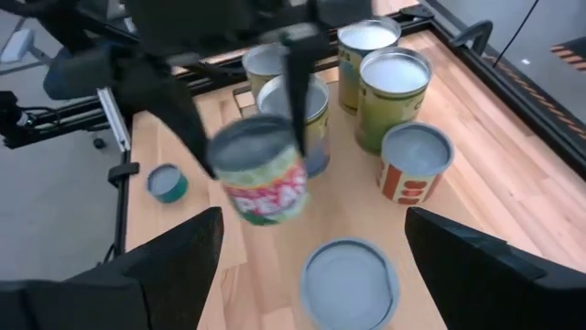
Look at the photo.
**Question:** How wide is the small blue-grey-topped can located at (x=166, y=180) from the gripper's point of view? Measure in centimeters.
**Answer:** Probably around 7.1 cm.

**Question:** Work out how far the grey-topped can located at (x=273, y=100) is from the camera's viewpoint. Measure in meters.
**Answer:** The grey-topped can located at (x=273, y=100) sits about 0.287 m away.

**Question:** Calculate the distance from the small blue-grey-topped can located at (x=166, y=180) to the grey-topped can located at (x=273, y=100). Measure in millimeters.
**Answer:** About 320 mm apart.

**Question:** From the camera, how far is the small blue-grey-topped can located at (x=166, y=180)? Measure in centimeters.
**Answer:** Around 52.0 cm.

